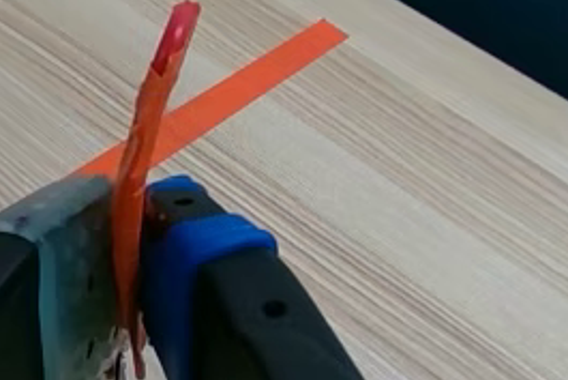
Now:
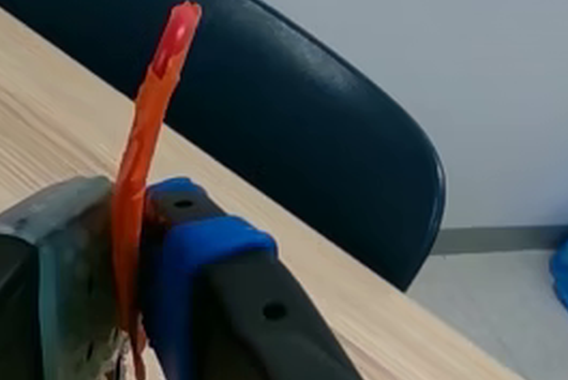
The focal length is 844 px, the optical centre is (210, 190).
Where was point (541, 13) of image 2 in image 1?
out of view
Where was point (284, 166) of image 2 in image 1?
out of view
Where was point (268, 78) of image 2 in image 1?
out of view
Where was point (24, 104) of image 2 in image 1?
out of view
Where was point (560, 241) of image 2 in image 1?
out of view
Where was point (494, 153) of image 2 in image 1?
out of view
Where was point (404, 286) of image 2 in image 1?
out of view
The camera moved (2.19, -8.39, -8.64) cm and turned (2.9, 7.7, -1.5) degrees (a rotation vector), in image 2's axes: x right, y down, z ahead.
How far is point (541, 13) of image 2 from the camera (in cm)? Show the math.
Same point in image 1: out of view, so can't triangulate
Estimated depth: about 137.3 cm
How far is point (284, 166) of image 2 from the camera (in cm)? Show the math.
Same point in image 1: out of view, so can't triangulate
Estimated depth: about 65.7 cm
